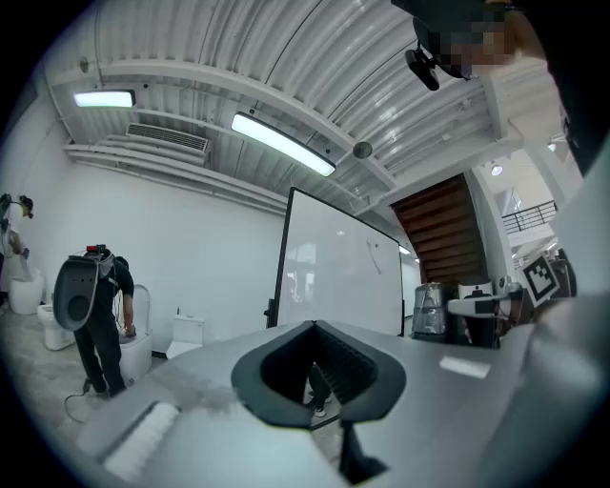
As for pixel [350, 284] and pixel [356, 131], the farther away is pixel [356, 131].
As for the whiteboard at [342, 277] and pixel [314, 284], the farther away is the whiteboard at [342, 277].
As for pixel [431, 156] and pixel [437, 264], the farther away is pixel [437, 264].
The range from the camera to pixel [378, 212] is 2.35m.
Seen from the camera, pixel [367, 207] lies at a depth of 2.19m.
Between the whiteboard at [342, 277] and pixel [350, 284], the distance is 0.07m.
